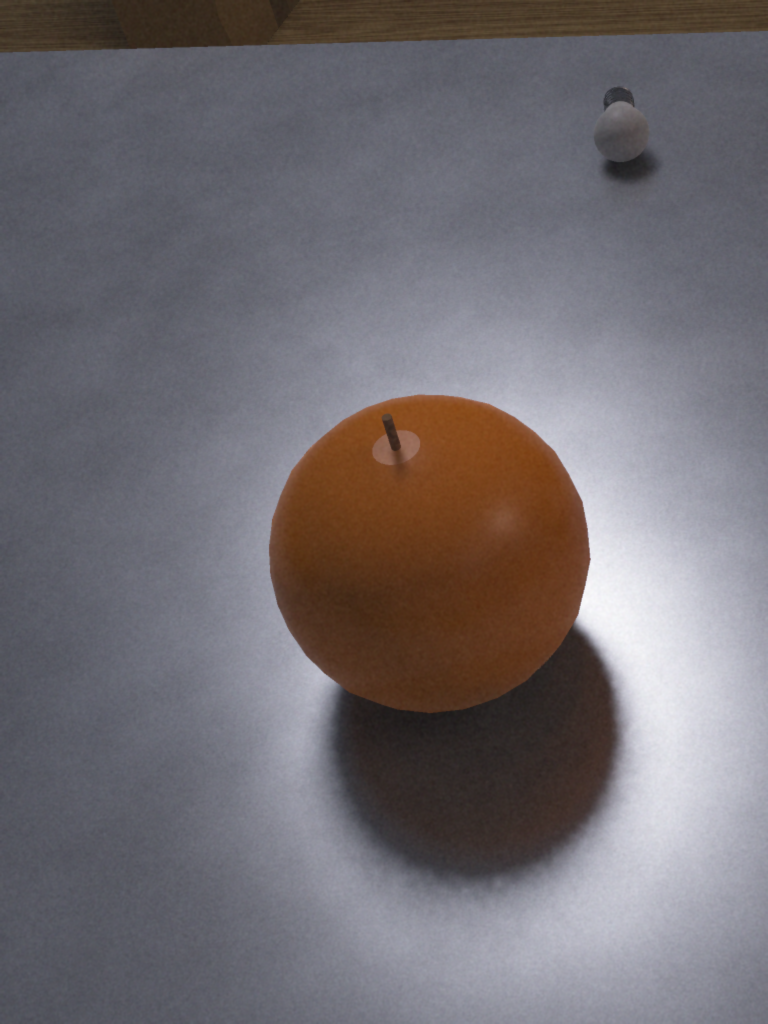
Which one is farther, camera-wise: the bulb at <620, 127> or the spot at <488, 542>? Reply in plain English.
The bulb at <620, 127> is the farther one.
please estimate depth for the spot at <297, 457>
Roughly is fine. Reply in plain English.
Looks like 47 cm.
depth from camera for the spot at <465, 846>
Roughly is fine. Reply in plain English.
About 36 cm.
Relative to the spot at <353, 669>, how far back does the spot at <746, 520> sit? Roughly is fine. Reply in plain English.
6 cm behind.
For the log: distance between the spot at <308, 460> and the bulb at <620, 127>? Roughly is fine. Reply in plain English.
About 24 cm, straight-line.
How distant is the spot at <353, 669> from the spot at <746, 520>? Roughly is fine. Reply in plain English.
That's roughly 13 cm.
